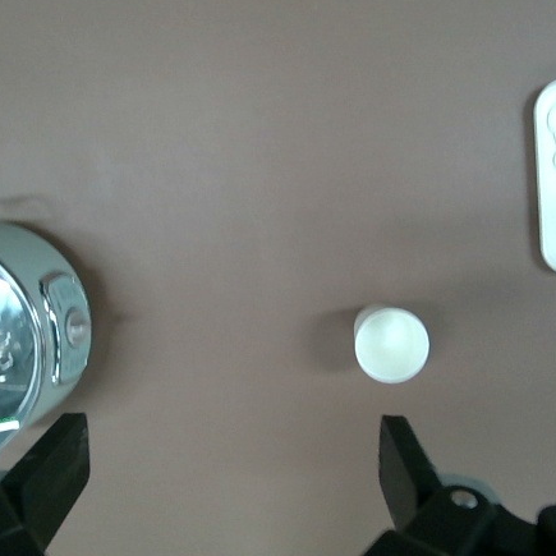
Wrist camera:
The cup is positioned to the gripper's right.
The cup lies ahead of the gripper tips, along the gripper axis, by 35.2 cm.
